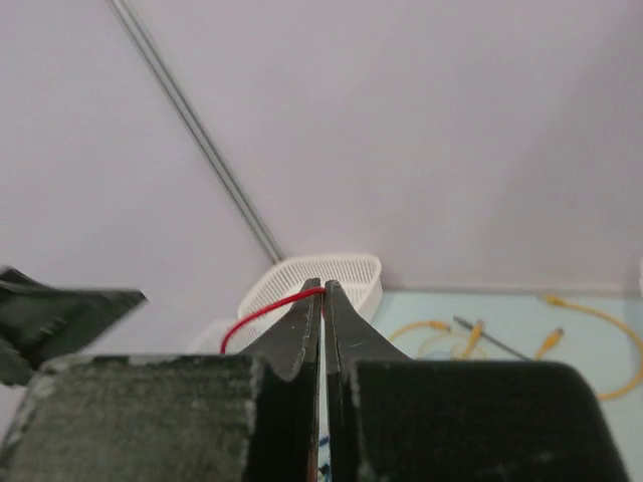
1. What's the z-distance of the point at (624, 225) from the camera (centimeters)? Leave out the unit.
60.6
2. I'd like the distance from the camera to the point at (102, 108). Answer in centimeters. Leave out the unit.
76.1
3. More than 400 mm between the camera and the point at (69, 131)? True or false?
true
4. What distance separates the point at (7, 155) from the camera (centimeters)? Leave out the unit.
64.1
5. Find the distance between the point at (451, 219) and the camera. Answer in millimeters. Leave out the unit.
752
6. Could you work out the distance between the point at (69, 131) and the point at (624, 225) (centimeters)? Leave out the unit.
95.9
